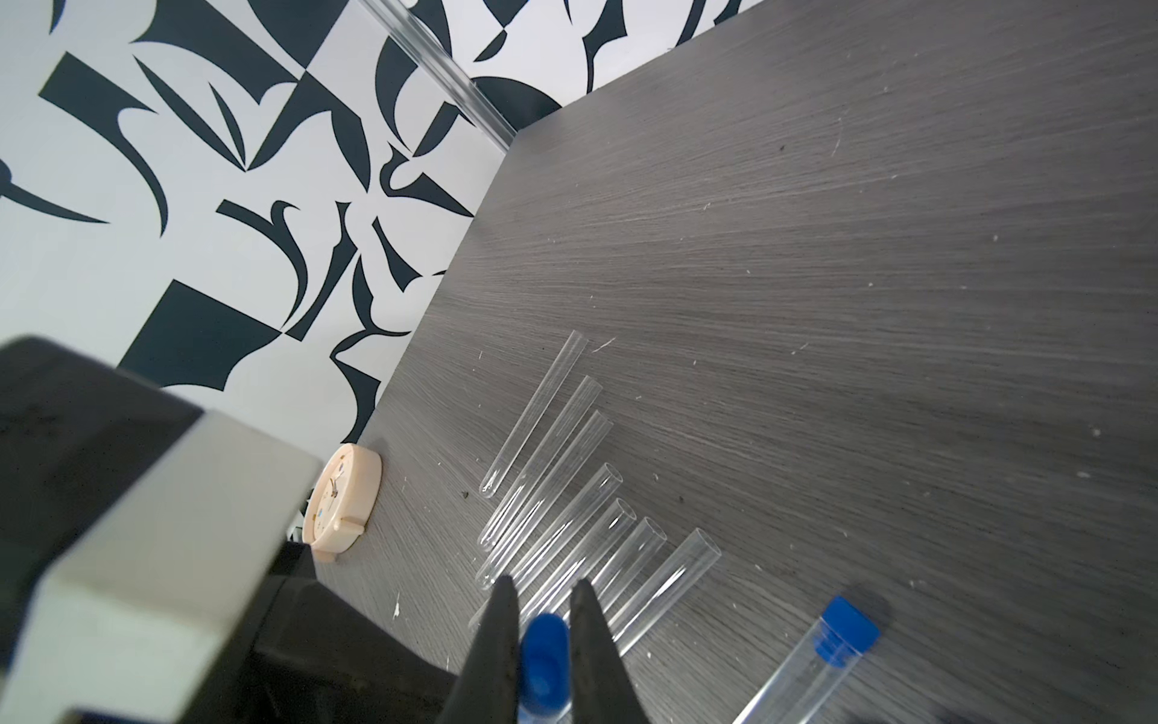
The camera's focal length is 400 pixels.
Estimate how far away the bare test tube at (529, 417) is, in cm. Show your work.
Actual size ≈ 15.9 cm
Endpoints: (482, 495), (581, 333)
Size in the image = sqrt((581 - 482)^2 + (495 - 333)^2) = 190 px
Distance = focal length * actual size / size in the image = 400 * 15.9 / 190 = 33.5 cm
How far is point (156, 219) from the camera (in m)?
0.513
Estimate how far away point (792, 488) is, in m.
0.191
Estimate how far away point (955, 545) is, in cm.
14.6
